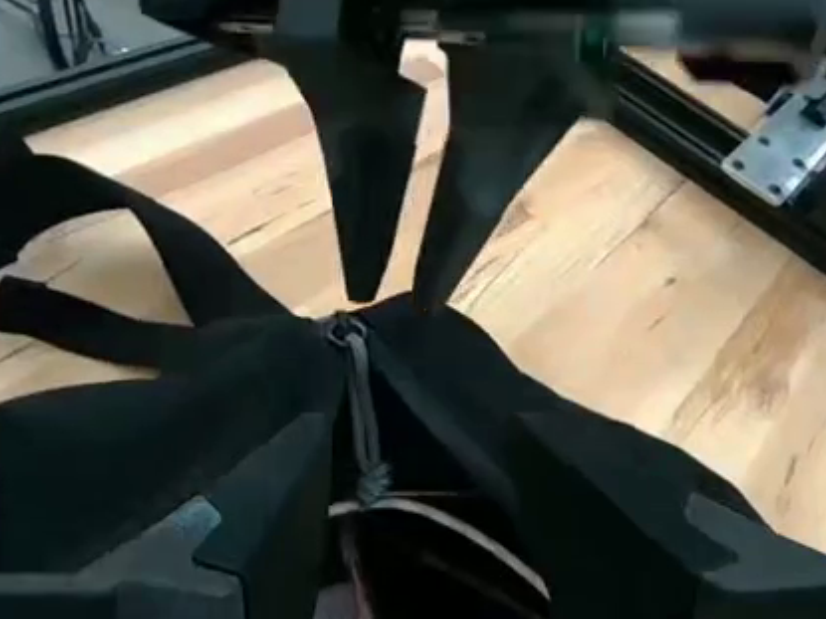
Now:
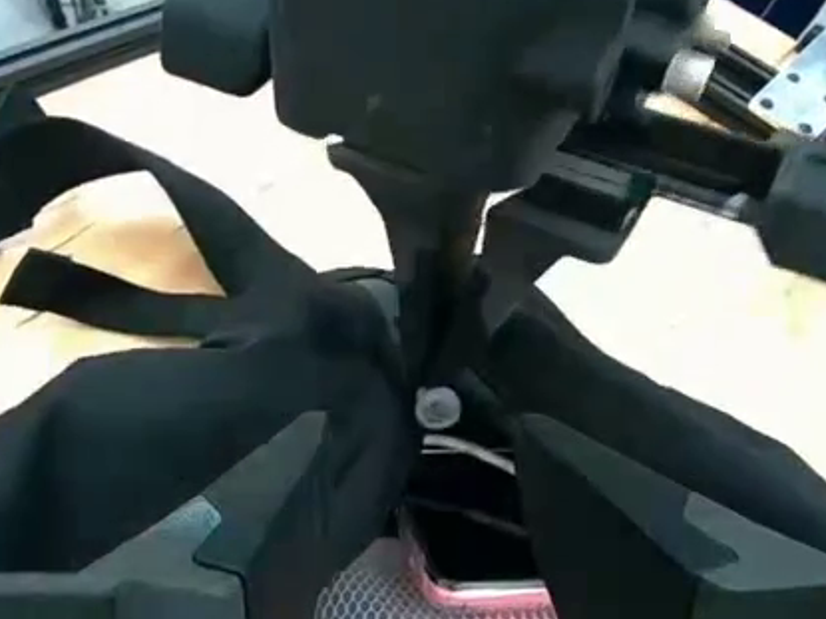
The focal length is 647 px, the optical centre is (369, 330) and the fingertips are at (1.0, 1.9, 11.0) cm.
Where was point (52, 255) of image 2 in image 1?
[27, 282]
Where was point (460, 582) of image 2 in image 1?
out of view
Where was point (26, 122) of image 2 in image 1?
[14, 159]
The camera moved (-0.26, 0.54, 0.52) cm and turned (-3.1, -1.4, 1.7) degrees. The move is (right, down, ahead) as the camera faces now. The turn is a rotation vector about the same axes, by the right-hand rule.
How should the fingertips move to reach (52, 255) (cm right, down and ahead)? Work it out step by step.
Same point in image 1: (27, 282)
Lens distortion: small
Without the rotation = (27, 282) rotated by (3.1, 1.4, -1.7) degrees = (44, 257)
Parallax in x = 44 - 52 = -8 px, too small to triangulate
Estimated depth: about 29.5 cm
Right of the camera = (x - centre x) * depth / focal length = (52 - 369) * 29.5 / 647 = -14.5 cm
Down from the camera = (y - centre y) * depth / focal length = (255 - 330) * 29.5 / 647 = -3.4 cm
From the fingertips = (right, down, depth) - fingertips = (-14.5, -3.4, 29.5) - (1.0, 1.9, 11.0) = (-15.5, -5.3, 18.5) cm
Is that point where the fingertips would close? no
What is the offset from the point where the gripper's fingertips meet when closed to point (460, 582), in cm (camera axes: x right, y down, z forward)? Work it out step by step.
Same point in image 1: out of view, so can't triangulate
Estimated depth: about 19.6 cm
Right of the camera = (x - centre x) * depth / focal length = (460 - 369) * 19.6 / 647 = 2.8 cm
Down from the camera = (y - centre y) * depth / focal length = (582 - 330) * 19.6 / 647 = 7.6 cm
From the fingertips = (right, down, depth) - fingertips = (2.8, 7.6, 19.6) - (1.0, 1.9, 11.0) = (1.8, 5.7, 8.6) cm
Is that point where the fingertips would close? no
